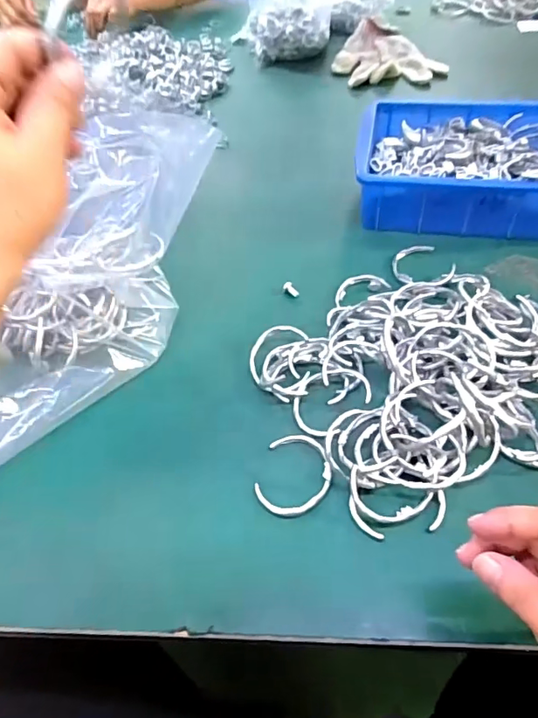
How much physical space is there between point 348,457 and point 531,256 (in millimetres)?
341

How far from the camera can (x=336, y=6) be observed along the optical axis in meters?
0.894

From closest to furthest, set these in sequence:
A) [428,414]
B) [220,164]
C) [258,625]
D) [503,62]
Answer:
[258,625]
[428,414]
[220,164]
[503,62]

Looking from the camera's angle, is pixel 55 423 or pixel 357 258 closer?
pixel 55 423

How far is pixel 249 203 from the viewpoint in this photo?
637mm

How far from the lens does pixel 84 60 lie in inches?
33.20

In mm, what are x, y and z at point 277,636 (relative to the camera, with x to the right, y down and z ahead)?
(5, 181, 335)

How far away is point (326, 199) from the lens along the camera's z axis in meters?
0.624

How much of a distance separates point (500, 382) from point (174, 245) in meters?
0.372

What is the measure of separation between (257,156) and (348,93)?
207mm

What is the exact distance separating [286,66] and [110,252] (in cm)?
58.4

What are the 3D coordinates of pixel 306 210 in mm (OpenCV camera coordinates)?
(46, -179, 617)

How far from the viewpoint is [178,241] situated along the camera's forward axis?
1.931ft

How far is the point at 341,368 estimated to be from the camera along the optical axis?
17.66 inches

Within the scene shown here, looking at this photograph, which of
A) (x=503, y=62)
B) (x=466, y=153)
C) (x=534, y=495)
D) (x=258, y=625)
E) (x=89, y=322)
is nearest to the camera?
(x=258, y=625)

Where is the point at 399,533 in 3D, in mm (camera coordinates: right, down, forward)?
(93, 124, 366)

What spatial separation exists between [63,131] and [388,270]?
377mm

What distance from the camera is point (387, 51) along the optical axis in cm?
84.4

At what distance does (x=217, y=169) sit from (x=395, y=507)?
1.711 ft

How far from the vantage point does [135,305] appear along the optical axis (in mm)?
507

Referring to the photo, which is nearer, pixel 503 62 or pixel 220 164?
pixel 220 164

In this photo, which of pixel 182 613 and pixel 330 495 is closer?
pixel 182 613

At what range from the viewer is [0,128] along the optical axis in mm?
214
